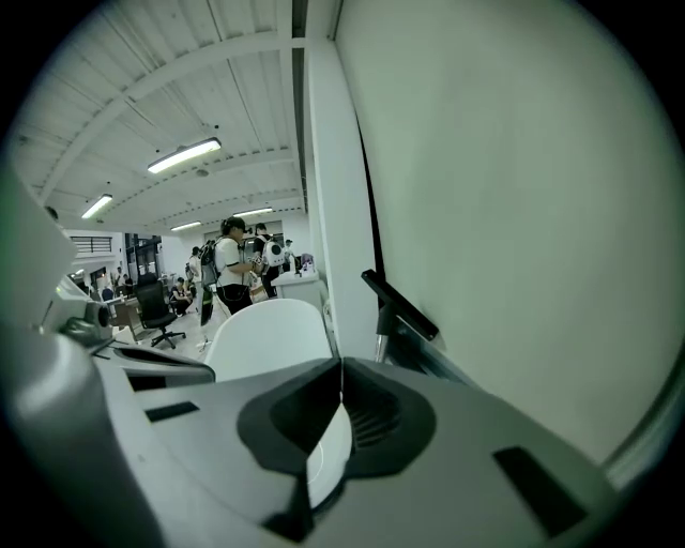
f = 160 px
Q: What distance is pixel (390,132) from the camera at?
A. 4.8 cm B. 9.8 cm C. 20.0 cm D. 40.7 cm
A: D. 40.7 cm
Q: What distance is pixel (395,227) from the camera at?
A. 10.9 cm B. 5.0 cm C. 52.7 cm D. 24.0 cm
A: C. 52.7 cm
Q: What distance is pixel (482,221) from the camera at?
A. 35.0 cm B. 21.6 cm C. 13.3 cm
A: B. 21.6 cm
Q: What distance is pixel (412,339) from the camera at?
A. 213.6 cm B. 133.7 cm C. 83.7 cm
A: C. 83.7 cm
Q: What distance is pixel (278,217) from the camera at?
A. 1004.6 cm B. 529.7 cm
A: B. 529.7 cm
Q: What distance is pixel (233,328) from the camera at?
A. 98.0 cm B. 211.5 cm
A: A. 98.0 cm
